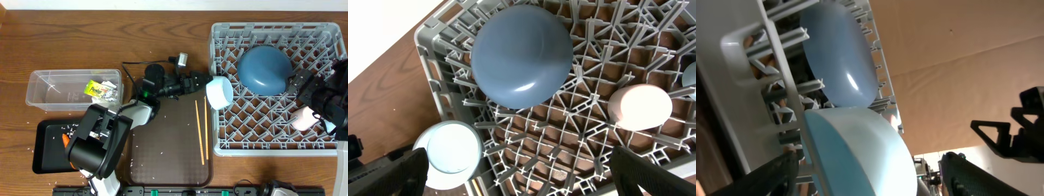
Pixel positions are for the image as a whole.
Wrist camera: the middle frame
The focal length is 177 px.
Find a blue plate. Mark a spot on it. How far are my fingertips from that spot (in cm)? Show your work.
Where the fingertips would meet: pixel (520, 162), depth ~ 9.5 cm
Blue plate: pixel (522, 54), depth ~ 29.1 cm
Ahead = object depth - fingertip depth = 29.1 - 9.5 = 19.6 cm
Right of the fingertips ~ 0.3 cm
Down from the fingertips ~ -10.4 cm
Distance = sqrt(ahead**2 + right**2 + down**2) = sqrt(19.6**2 + 0.3**2 + (-10.4)**2) = 22.2 cm
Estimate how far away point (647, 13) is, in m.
0.313
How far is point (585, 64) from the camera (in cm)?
34.9
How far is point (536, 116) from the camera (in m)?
0.382
